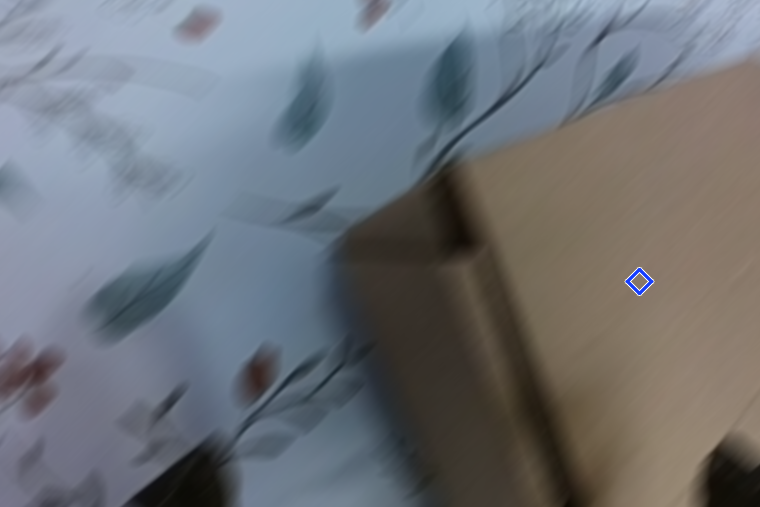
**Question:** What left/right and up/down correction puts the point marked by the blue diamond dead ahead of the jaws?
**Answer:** 3.7 centimetres right / 1.9 centimetres up

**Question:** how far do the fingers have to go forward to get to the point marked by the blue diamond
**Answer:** 3.6 centimetres

